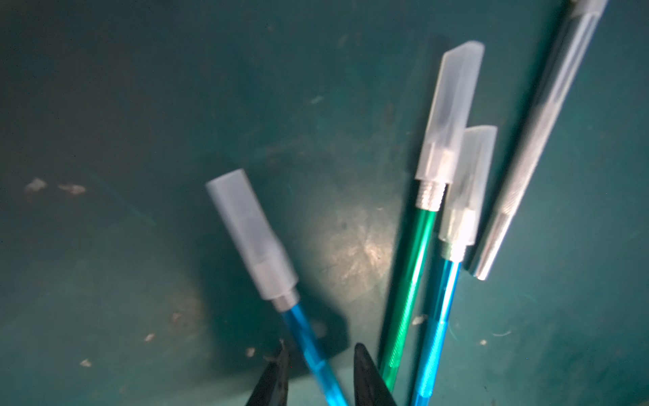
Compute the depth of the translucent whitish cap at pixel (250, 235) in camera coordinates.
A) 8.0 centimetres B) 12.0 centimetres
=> A
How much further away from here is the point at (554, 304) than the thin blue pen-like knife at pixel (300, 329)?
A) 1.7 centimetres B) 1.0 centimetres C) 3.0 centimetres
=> C
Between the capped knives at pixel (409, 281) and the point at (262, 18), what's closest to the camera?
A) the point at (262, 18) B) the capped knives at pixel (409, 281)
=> A
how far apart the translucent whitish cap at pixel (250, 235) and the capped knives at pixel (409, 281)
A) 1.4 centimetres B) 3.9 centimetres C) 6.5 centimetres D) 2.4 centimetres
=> C
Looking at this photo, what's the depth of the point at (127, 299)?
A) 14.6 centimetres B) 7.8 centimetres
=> B
